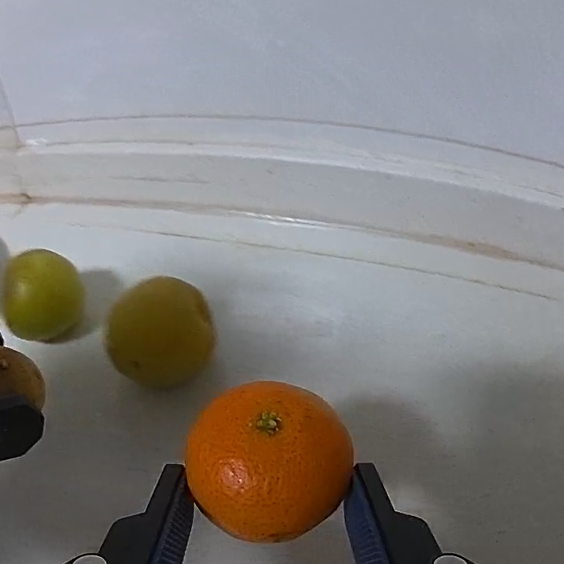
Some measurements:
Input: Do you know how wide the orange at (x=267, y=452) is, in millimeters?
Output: 39 millimeters.
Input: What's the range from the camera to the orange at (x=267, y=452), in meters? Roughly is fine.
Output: 0.10 meters.
